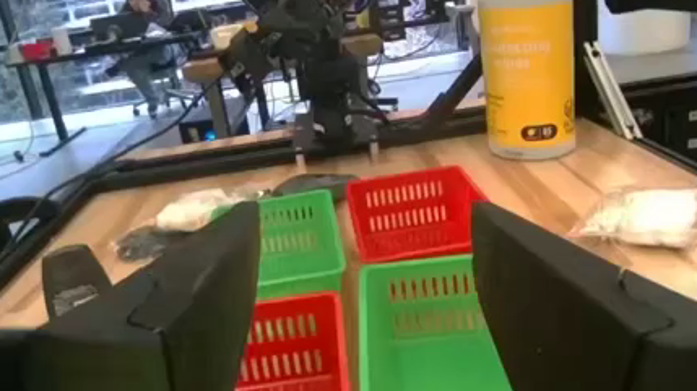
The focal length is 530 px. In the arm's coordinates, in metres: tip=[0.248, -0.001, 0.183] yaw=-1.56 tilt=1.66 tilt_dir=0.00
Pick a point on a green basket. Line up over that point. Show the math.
Green basket: at (431, 377)
Spot straight below the gripper: below the picture
Gap right in the picture ≈ 0.025 m
Gap up in the picture ≈ 0.184 m
Picture right, in the arm's axes = (cos(yaw), sin(yaw)) = (cos(-1.56), sin(-1.56)) = (0.011, -1.000)
Picture up, in the arm's axes = (-sin(yaw), cos(yaw)) = (1.000, 0.011)
Move = gap right × picture right + gap up × picture up = 0.025 × (0.011, -1.000) + 0.184 × (1.000, 0.011) = (0.184, -0.023) m
Target = tip + move = (0.248, -0.001) + (0.184, -0.023) = (0.432, -0.024) m
Distance to move = √(0.184² + (-0.023)²) = 0.185 m
Lined up before moving (within 0.02 m)? 0.185 ≥ 0.02, so no
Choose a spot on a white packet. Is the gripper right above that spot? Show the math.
White packet: at (640, 216)
Spot straight below the gripper: below the picture
Gap right in the picture ≈ 0.239 m
Gap up in the picture ≈ 0.325 m
Picture right, in the arm's axes = (cos(yaw), sin(yaw)) = (cos(-1.56), sin(-1.56)) = (0.011, -1.000)
Picture up, in the arm's axes = (-sin(yaw), cos(yaw)) = (1.000, 0.011)
Move = gap right × picture right + gap up × picture up = 0.239 × (0.011, -1.000) + 0.325 × (1.000, 0.011) = (0.328, -0.235) m
Target = tip + move = (0.248, -0.001) + (0.328, -0.235) = (0.576, -0.236) m
Distance to move = √(0.328² + (-0.235)²) = 0.403 m
Lined up (within 0.02 m)? 0.403 ≥ 0.02, so no
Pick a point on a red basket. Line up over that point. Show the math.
Red basket: at (294, 380)
Spot straight below the gripper: below the picture
Gap right in the picture ≈ -0.063 m
Gap up in the picture ≈ 0.194 m
Picture right, in the arm's axes = (cos(yaw), sin(yaw)) = (cos(-1.56), sin(-1.56)) = (0.011, -1.000)
Picture up, in the arm's axes = (-sin(yaw), cos(yaw)) = (1.000, 0.011)
Move = gap right × picture right + gap up × picture up = -0.063 × (0.011, -1.000) + 0.194 × (1.000, 0.011) = (0.193, 0.065) m
Target = tip + move = (0.248, -0.001) + (0.193, 0.065) = (0.441, 0.064) m
Distance to move = √(0.193² + 0.065²) = 0.204 m
Lined up before moving (within 0.02 m)? 0.204 ≥ 0.02, so no
